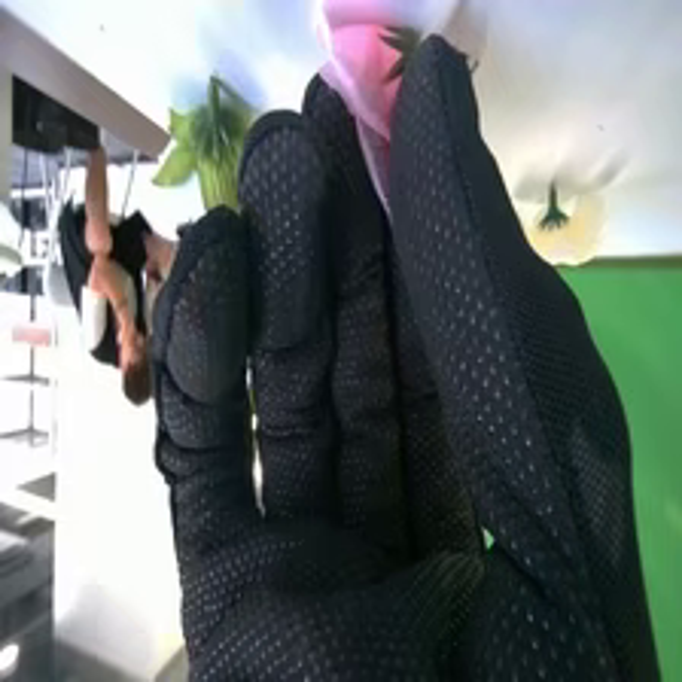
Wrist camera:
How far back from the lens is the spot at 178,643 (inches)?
About 110.1 inches.

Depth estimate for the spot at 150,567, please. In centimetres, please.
Around 282.4 centimetres.

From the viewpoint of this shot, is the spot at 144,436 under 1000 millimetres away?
Nope

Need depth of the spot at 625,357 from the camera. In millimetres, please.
Roughly 964 millimetres.

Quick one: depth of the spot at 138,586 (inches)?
Estimated at 111.5 inches.

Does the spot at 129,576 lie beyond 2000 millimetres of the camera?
Yep

